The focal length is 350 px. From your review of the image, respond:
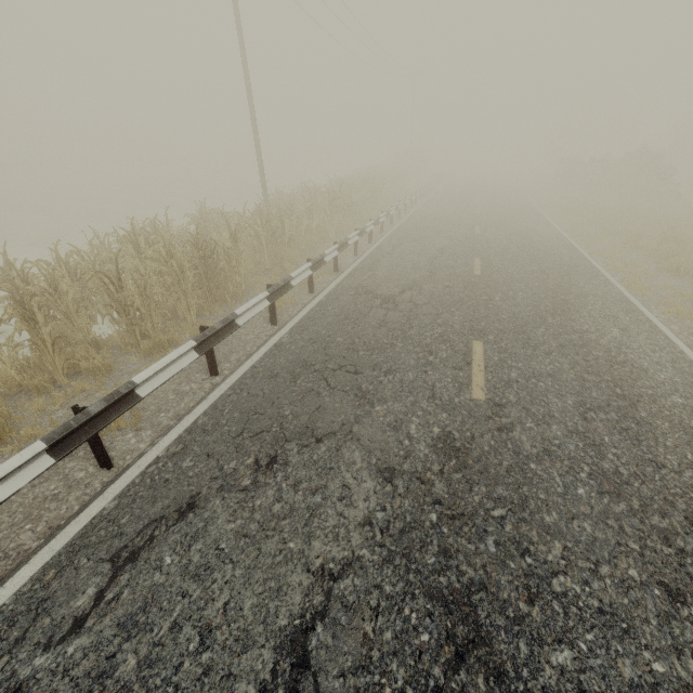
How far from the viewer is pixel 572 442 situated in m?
4.11

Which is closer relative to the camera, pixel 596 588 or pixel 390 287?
pixel 596 588

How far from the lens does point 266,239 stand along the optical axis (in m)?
10.6

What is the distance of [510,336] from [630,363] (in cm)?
186

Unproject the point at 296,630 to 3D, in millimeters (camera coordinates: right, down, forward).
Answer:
(-362, 2041, 2488)

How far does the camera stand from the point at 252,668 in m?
2.31

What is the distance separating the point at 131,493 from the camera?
3594 millimetres

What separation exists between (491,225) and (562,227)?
4.03 metres

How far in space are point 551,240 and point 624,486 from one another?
41.5 ft

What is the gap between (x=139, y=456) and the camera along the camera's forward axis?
4.12 metres

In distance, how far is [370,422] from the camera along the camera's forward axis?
4.39 meters

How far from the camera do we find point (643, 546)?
119 inches

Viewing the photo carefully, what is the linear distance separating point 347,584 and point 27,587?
2.60m

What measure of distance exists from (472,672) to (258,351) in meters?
5.02

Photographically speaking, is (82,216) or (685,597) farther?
(82,216)

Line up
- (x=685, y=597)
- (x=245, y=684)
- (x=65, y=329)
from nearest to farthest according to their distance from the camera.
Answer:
(x=245, y=684)
(x=685, y=597)
(x=65, y=329)

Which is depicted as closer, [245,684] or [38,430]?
[245,684]

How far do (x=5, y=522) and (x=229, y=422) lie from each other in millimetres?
2293

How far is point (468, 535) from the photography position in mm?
3094

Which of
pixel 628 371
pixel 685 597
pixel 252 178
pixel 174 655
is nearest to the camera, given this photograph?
pixel 174 655

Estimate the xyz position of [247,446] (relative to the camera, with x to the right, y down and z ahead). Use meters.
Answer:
(-1.17, 1.18, 4.10)
